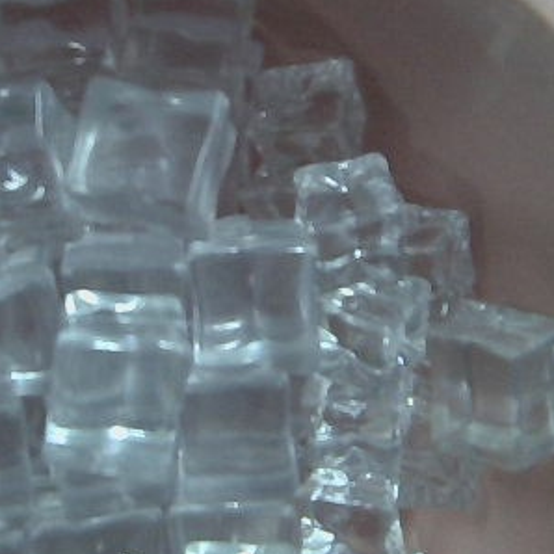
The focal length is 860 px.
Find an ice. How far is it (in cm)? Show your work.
Position in the image: (151, 155)
Opposite edges: (74, 147), (225, 167)
Size in pixels = √((225 − 74)² + (167 − 147)²) = 152 px
Real size ≈ 2.6 cm
Distance = focal length × real size / size in pixels = 860 × 2.6 / 152 = 14.7 cm
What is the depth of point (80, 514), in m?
0.16
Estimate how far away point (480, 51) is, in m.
0.14
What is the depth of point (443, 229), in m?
0.17
